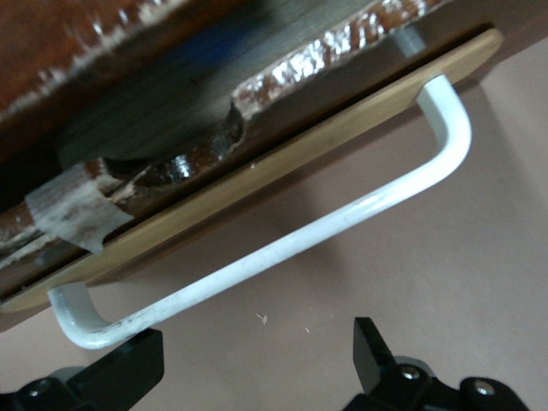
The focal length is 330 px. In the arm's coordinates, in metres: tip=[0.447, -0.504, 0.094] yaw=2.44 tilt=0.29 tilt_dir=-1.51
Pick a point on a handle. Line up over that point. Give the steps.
Handle: pixel (92, 333)
Where the gripper would land: (291, 301)
Gap right in the picture ~ -0.057 m
Gap up in the picture ~ 0.008 m, after correcting for the viewing angle (in raw pixels, the point is below the landing spot)
Picture right, in the arm's axes = (cos(yaw), sin(yaw)) = (cos(2.44), sin(2.44)) = (-0.764, 0.645)
Picture up, in the arm's axes = (-sin(yaw), cos(yaw)) = (-0.645, -0.764)
Move = gap right * picture right + gap up * picture up = -0.057 * (-0.764, 0.645) + 0.008 * (-0.645, -0.764) = (0.038, -0.043) m
New position = tip + move = (0.447, -0.504) + (0.038, -0.043) = (0.485, -0.547) m
Distance to move = sqrt(0.038**2 + (-0.043)**2) = 0.057 m
Lined up to begin with (within 0.02 m)? 0.057 >= 0.02, so no
